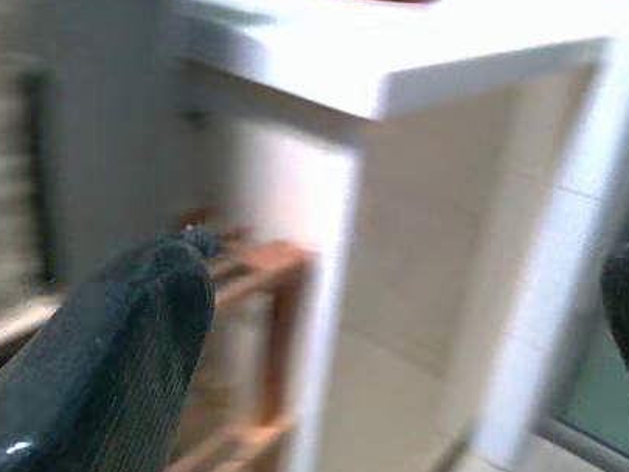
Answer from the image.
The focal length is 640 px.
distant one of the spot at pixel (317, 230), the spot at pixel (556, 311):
The spot at pixel (556, 311)
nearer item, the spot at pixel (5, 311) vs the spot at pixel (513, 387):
The spot at pixel (5, 311)
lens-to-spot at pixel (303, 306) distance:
0.55 metres
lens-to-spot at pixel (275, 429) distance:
0.60 metres
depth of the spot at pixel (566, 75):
0.83 metres
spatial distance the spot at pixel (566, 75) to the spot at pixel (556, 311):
0.41 metres
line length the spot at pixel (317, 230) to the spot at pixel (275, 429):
0.21 metres
